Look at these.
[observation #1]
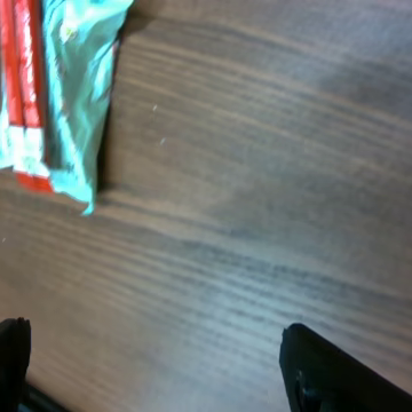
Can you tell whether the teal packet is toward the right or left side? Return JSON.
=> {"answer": "left"}
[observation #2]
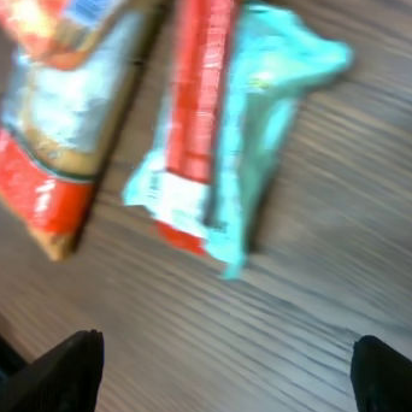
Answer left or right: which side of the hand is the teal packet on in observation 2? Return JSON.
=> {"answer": "right"}
